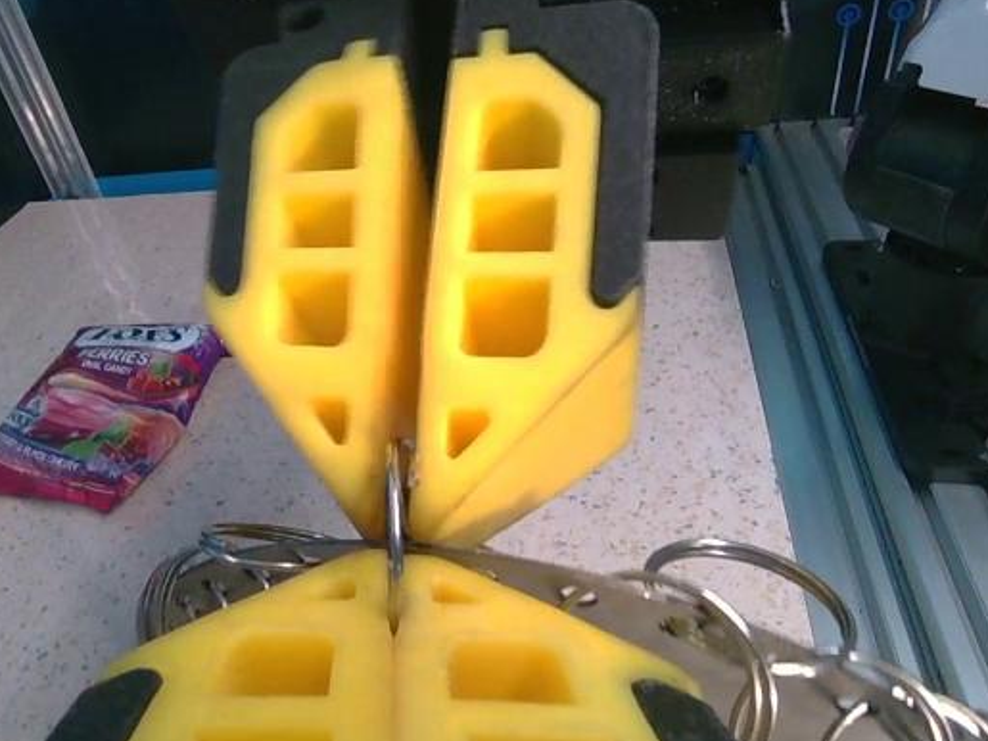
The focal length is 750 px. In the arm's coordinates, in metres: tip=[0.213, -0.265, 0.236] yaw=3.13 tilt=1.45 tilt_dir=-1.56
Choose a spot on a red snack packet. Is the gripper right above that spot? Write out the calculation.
Red snack packet: pixel (106, 411)
Where the gripper would land: (395, 597)
Gap right in the picture ≈ -0.219 m
Gap up in the picture ≈ 0.292 m
Picture right, in the arm's axes = (cos(yaw), sin(yaw)) = (cos(3.13), sin(3.13)) = (-1.000, 0.012)
Picture up, in the arm's axes = (-sin(yaw), cos(yaw)) = (-0.012, -1.000)
Move = gap right · picture right + gap up · picture up = -0.219 · (-1.000, 0.012) + 0.292 · (-0.012, -1.000) = (0.215, -0.295) m
Target = tip + move = (0.213, -0.265) + (0.215, -0.295) = (0.428, -0.560) m
Distance to move = √(0.215² + (-0.295)²) = 0.365 m
Lined up (within 0.02 m)? 0.365 ≥ 0.02, so no
